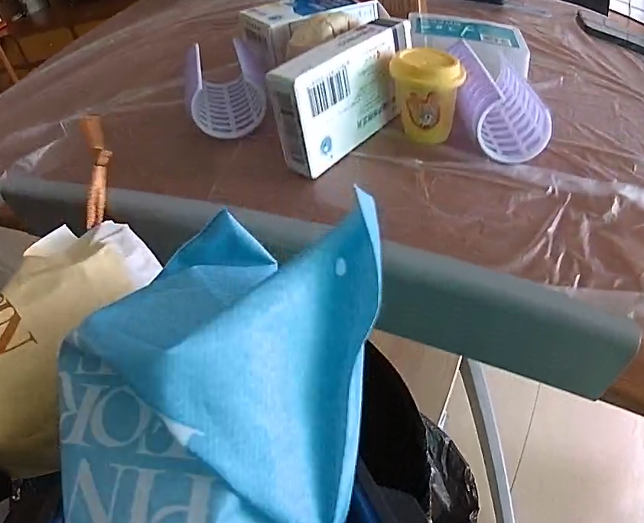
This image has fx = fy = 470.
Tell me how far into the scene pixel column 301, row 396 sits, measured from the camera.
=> about 84mm
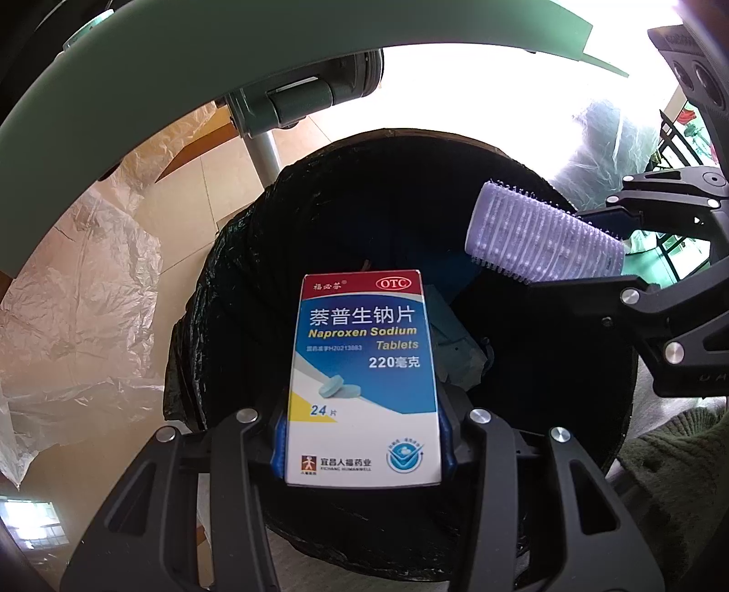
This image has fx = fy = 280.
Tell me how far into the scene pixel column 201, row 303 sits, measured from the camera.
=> about 113mm
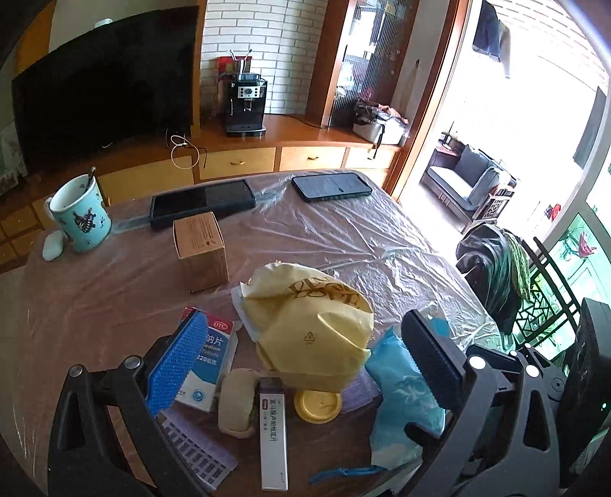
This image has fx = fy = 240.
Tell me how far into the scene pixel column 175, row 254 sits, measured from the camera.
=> about 261mm
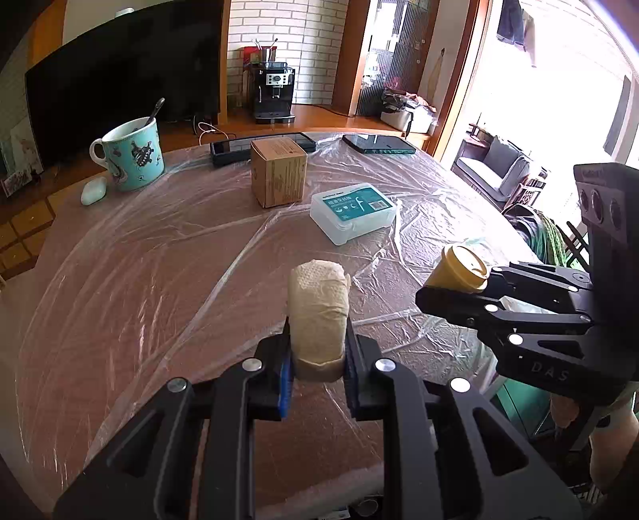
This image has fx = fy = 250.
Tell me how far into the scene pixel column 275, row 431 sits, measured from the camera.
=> about 123mm
